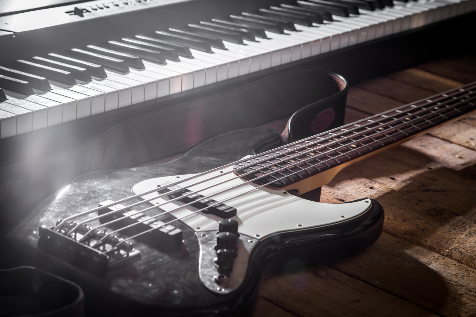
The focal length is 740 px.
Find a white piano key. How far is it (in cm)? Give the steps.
Pixel: (175, 71)
Edges: (143, 61), (193, 81)
Size in pixels = sqrt((193 - 143)**2 + (81 - 61)**2) = 54 px
Real size ~ 6.9 cm
Depth = focal length * real size / size in pixels = 740 * 6.9 / 54 = 94.6 cm
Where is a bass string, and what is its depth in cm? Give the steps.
Pixel: (190, 193)
Edges: (71, 231), (406, 121)
Size in pixels = sqrt((406 - 71)**2 + (231 - 121)**2) = 353 px
Real size ~ 34.5 cm
Depth = focal length * real size / size in pixels = 740 * 34.5 / 353 = 72.3 cm
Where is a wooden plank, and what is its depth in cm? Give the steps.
Pixel: (395, 89)
Edges: (356, 83), (434, 94)
Size in pixels = sqrt((434 - 356)**2 + (94 - 83)**2) = 79 px
Real size ~ 14.0 cm
Depth = focal length * real size / size in pixels = 740 * 14.0 / 79 = 131.1 cm
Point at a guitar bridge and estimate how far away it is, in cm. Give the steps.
Pixel: (86, 249)
Edges: (39, 239), (140, 259)
Size in pixels = sqrt((140 - 39)**2 + (259 - 239)**2) = 103 px
Real size ~ 9.4 cm
Depth = focal length * real size / size in pixels = 740 * 9.4 / 103 = 67.5 cm
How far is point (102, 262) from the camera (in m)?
0.654
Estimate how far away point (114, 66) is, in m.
0.923
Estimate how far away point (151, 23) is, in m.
1.065
